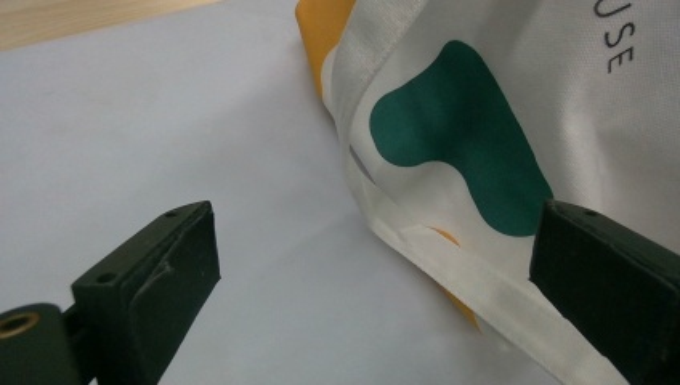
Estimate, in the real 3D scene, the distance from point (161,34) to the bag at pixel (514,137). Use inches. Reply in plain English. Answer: The distance is about 11.6 inches.
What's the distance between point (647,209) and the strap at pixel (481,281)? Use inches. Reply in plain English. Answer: Straight line: 3.1 inches.
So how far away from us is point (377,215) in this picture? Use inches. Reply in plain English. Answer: It's 8.3 inches away.
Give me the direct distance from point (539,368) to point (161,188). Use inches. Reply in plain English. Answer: roughly 10.5 inches
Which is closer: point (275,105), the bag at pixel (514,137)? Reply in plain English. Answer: I'd say the bag at pixel (514,137).
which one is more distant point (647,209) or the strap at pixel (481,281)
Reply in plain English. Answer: The strap at pixel (481,281) is further away.
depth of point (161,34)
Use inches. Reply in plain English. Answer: Maybe 11.8 inches.
